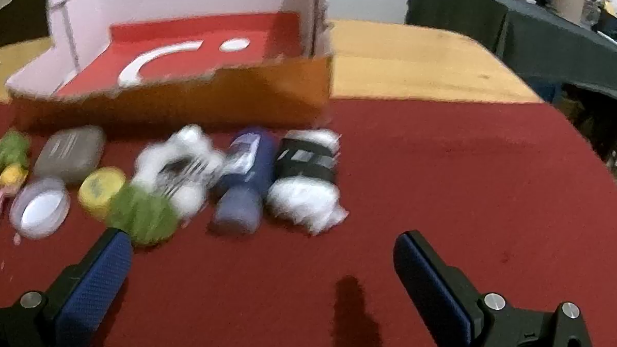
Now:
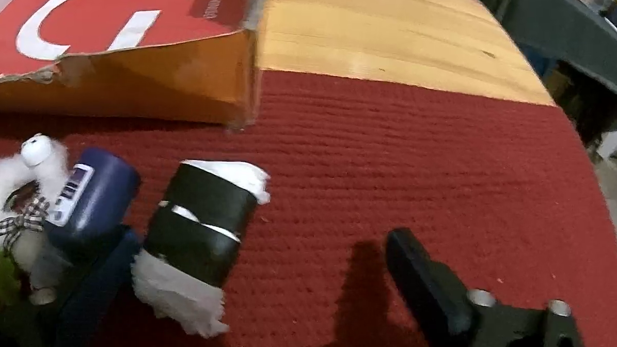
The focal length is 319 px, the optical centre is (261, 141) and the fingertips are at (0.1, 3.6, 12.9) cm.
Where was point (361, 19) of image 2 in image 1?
[386, 64]
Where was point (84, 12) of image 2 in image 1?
[175, 66]
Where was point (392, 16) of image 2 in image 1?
[409, 60]
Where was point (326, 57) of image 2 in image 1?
[364, 89]
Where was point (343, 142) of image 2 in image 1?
[386, 133]
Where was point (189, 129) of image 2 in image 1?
[283, 127]
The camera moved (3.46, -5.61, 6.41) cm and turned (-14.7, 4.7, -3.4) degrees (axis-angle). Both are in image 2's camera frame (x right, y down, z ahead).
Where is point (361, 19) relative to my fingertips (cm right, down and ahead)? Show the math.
Same point in image 1: (386, 64)
Lens distortion: too large to triangulate
Depth by eye ≈ 22.8 cm
Right of the camera ≈ 7.9 cm
Down from the camera ≈ -9.5 cm
From the fingertips = (right, down, depth) − fingertips = (7.9, -9.5, 22.8) − (0.1, 3.6, 12.9) = (7.8, -13.1, 9.9) cm
Between the fingers? no
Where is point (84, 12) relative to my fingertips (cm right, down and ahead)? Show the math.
Same point in image 1: (175, 66)
Lens distortion: too large to triangulate
Depth by eye ≈ 20.8 cm
Right of the camera ≈ -13.9 cm
Down from the camera ≈ -10.1 cm
From the fingertips = (right, down, depth) − fingertips = (-13.9, -10.1, 20.8) − (0.1, 3.6, 12.9) = (-14.0, -13.7, 7.9) cm
Between the fingers? no
